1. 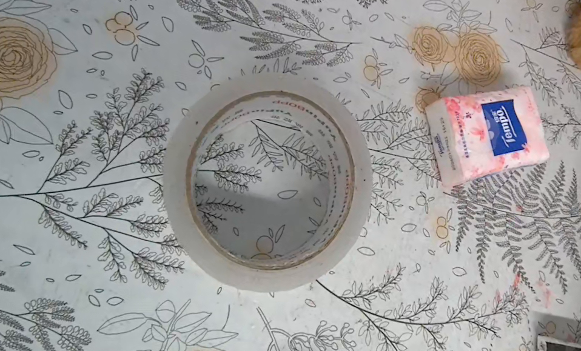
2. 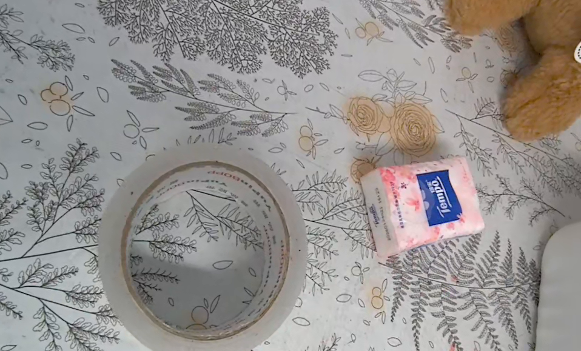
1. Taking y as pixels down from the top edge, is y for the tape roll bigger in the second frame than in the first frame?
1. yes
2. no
1
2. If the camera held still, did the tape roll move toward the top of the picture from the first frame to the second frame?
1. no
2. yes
1
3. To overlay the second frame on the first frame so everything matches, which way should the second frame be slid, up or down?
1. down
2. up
2
